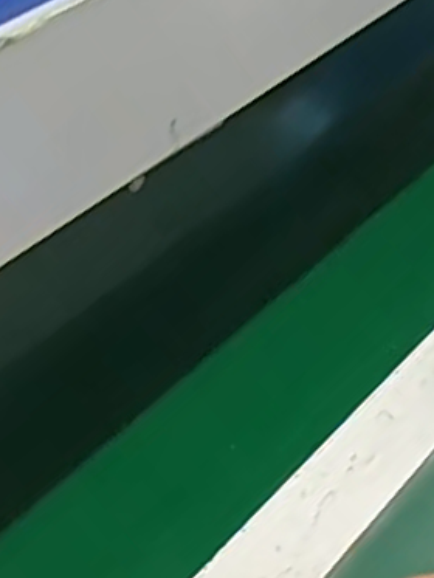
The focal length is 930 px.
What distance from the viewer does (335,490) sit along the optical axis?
1.597 feet

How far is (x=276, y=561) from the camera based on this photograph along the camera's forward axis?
1.476 ft

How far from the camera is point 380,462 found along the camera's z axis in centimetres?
50.1

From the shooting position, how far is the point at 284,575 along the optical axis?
0.444 meters

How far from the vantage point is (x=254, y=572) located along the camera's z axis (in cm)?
44.5

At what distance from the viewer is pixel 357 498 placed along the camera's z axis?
19.07 inches

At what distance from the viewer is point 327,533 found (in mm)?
466

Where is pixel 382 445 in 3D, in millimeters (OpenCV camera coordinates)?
(92, 87, 509)

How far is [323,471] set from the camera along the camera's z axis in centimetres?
49.6

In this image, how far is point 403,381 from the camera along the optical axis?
1.774ft
